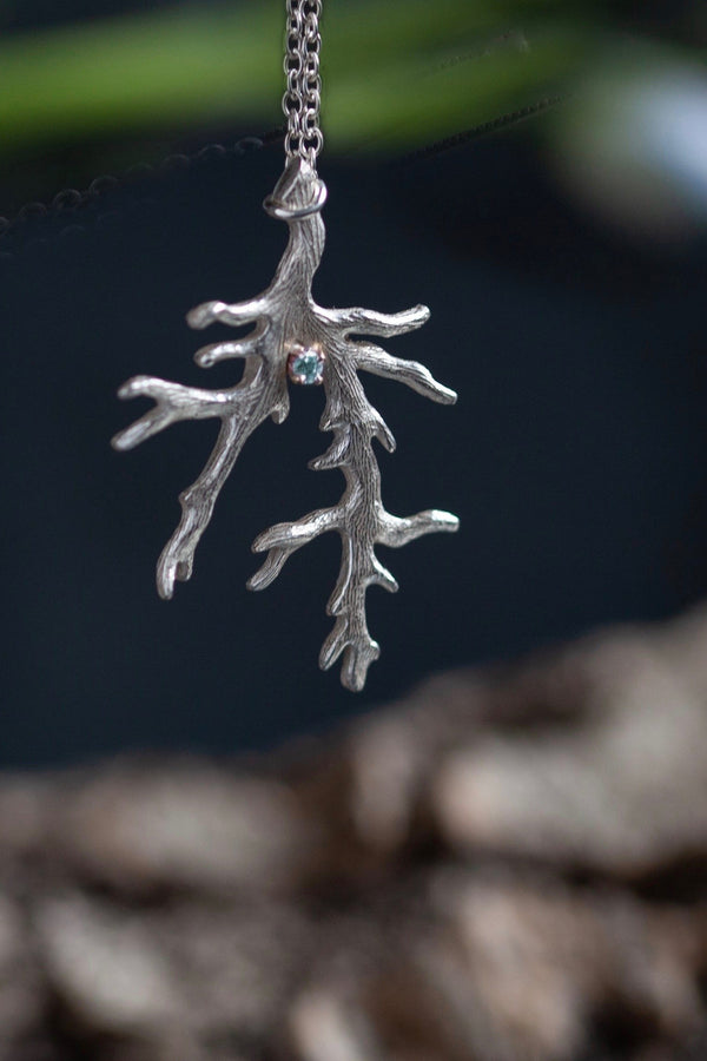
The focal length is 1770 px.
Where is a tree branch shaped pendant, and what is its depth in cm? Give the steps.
Location: (264, 393)
Edges: (288, 166), (354, 690)
Size in the image = sqrt((354 - 288)^2 + (690 - 166)^2) = 528 px
Physical size ≈ 4.1 cm
Distance from the camera = focal length * physical size / size in the image = 1770 * 4.1 / 528 = 13.7 cm
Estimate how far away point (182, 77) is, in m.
0.177
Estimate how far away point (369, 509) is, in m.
0.147
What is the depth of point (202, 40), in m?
0.182
